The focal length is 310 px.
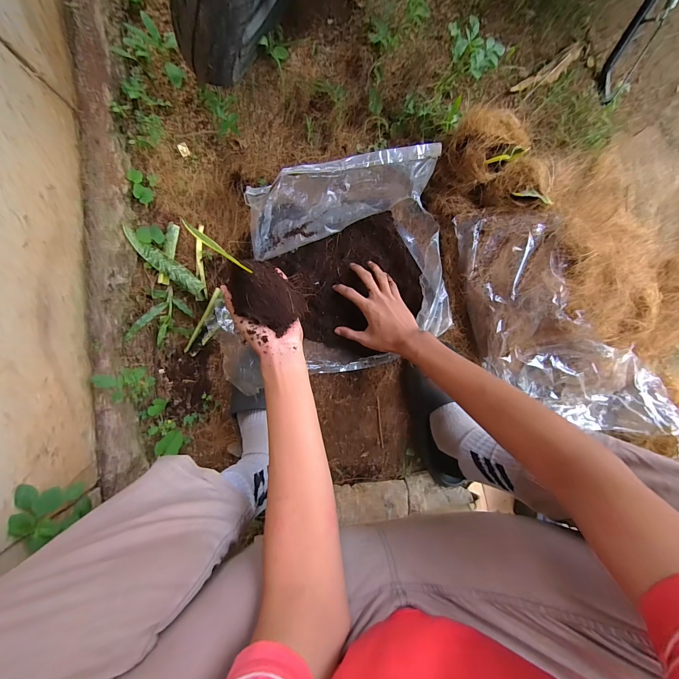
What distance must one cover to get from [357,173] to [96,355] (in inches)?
20.69

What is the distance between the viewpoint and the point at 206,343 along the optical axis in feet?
1.848

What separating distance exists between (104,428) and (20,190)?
35.6 cm

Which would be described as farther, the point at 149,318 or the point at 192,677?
the point at 149,318

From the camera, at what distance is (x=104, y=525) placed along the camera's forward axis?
25.9cm

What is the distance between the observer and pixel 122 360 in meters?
0.529

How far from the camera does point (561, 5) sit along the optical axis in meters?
0.627

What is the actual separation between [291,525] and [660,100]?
1059 millimetres

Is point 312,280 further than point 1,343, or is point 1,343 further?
point 312,280

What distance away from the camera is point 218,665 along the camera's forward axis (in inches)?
9.17

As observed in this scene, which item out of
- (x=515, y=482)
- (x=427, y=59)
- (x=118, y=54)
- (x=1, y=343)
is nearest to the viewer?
(x=1, y=343)

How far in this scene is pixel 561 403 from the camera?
57.0cm

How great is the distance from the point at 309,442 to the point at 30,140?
1.750ft

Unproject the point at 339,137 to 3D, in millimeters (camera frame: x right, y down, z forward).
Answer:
(0, -376, 573)

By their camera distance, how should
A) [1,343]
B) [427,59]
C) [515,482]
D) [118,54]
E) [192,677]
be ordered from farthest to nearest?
[427,59] > [118,54] > [515,482] > [1,343] > [192,677]

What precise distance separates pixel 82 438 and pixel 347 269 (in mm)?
507

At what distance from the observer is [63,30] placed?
1.527 ft

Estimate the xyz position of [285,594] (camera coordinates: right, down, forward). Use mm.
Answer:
(-49, 231, 278)

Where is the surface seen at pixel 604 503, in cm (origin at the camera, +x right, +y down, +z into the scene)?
(22.6, 14.0, 26.2)

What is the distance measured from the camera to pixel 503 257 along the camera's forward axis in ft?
1.789

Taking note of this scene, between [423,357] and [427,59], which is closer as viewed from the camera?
[423,357]

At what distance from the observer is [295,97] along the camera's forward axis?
0.555 m

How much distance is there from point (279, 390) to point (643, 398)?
2.060 feet
